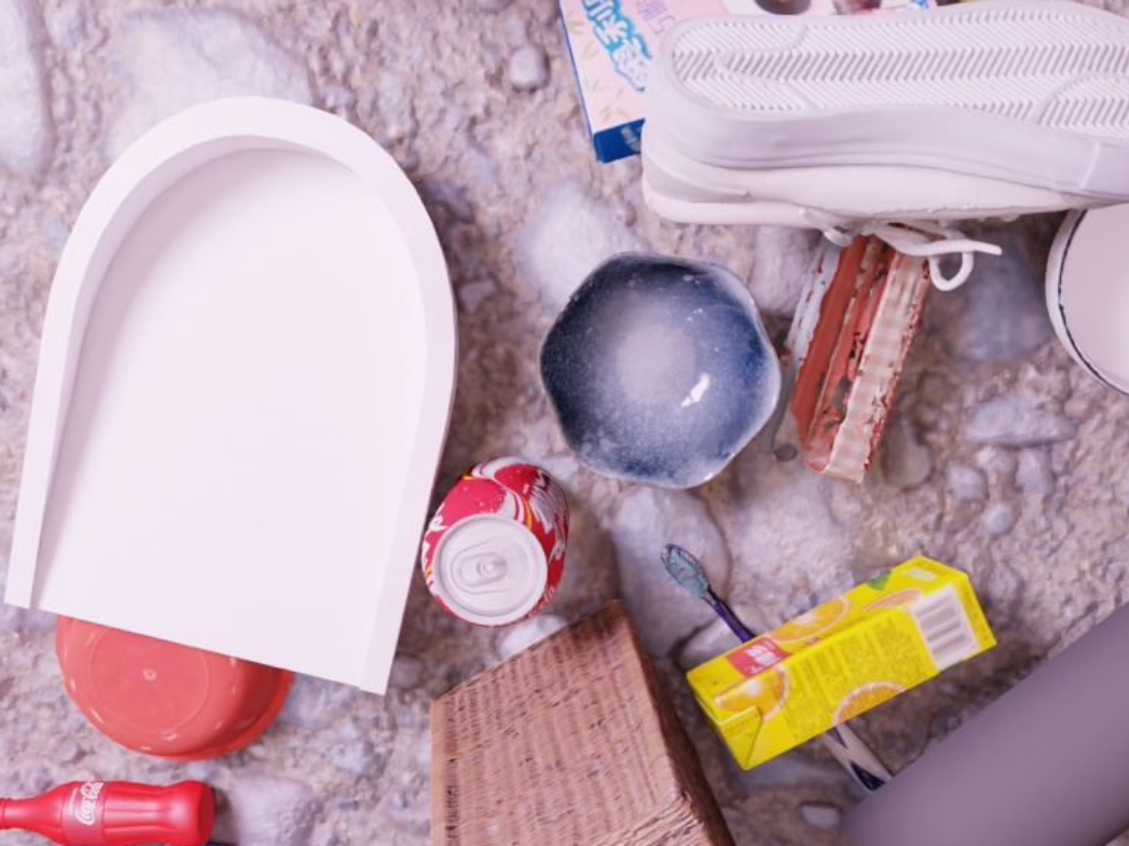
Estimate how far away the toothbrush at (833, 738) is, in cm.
69.1
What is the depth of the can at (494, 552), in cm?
64.0
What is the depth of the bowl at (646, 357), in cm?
63.9
